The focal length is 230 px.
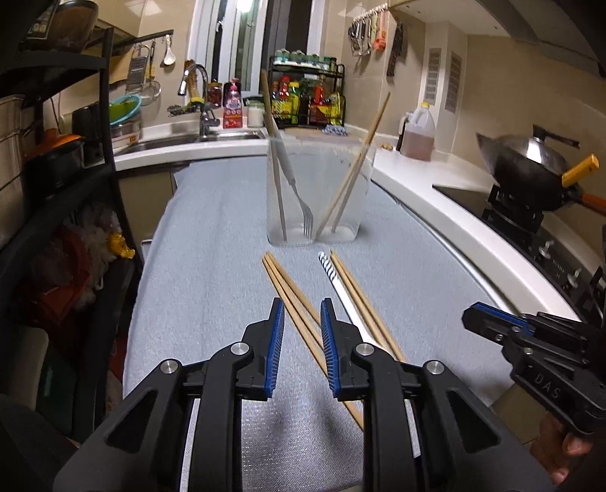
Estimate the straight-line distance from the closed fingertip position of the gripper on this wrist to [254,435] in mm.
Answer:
116

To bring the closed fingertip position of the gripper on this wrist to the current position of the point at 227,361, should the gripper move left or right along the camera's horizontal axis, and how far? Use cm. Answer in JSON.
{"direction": "left", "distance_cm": 2.5}

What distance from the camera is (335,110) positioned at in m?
1.085

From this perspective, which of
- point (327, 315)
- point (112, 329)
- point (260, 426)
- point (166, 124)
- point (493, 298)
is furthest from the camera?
point (166, 124)

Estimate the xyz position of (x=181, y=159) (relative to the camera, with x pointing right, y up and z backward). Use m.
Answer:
(-0.405, 0.288, -0.659)

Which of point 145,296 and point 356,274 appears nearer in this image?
point 145,296

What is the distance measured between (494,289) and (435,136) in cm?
82.5

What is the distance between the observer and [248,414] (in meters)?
0.146

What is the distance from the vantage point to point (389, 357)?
7.3cm

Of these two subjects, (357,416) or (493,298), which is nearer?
(357,416)

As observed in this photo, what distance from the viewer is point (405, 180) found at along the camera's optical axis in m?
0.520

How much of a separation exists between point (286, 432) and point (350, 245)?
0.280 m

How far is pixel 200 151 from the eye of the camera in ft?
2.190

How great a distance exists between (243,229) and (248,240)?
0.105ft

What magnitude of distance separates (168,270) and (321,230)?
0.748ft

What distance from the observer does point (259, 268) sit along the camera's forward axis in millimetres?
295

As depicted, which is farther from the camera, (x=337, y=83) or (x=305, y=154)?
(x=337, y=83)

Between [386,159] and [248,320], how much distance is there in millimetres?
694

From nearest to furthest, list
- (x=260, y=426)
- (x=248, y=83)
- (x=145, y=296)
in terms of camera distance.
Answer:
1. (x=260, y=426)
2. (x=145, y=296)
3. (x=248, y=83)

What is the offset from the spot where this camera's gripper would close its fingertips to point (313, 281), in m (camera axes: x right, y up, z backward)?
(0.013, -0.009, -0.154)

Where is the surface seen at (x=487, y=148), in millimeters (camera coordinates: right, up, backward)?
(439, 234, -389)

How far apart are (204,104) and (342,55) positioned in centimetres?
82.7

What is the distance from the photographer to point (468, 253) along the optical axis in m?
0.327

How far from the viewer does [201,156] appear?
67.6 cm

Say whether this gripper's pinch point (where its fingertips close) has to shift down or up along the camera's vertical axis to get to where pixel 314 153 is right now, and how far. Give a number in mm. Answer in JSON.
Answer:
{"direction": "up", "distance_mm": 151}

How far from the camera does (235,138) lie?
1009mm

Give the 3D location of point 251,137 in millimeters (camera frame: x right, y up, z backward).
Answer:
(-253, 534, -1033)
